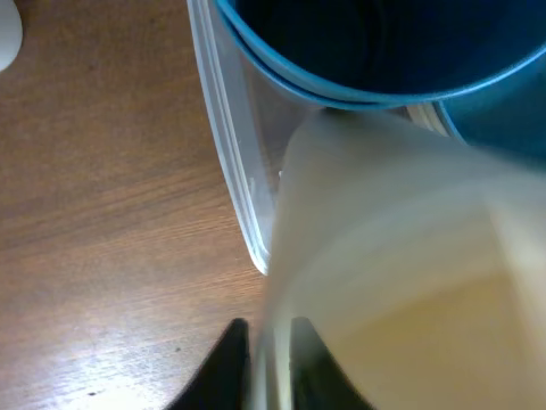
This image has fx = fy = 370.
The camera sees the point at column 159, row 327 at a depth of 0.309 m.
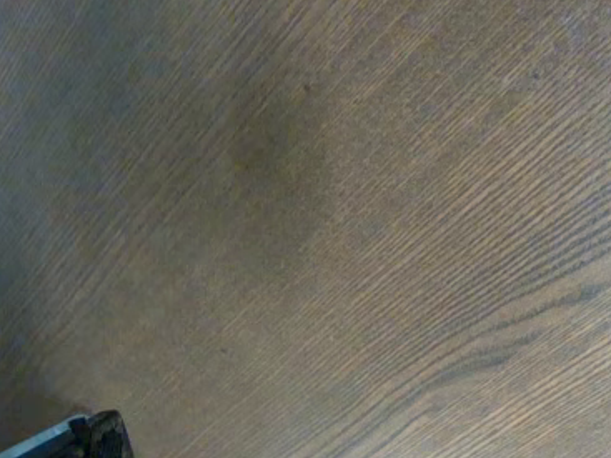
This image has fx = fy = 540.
The camera sees the point at column 510, row 362 at a depth of 0.244 m.
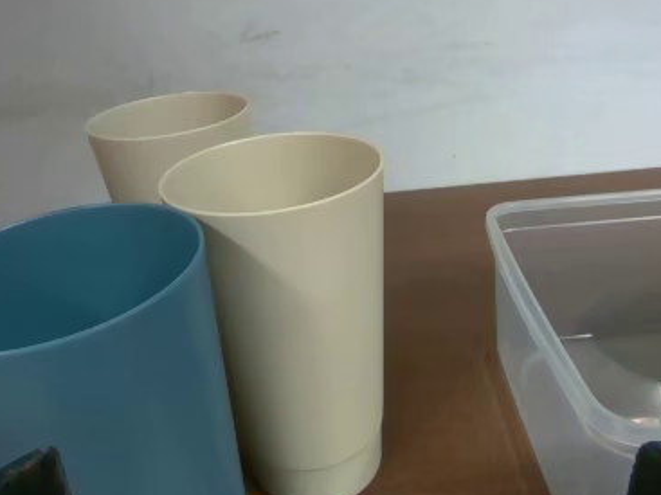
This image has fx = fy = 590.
The camera sees the point at column 72, row 114 at a depth of 0.604 m.
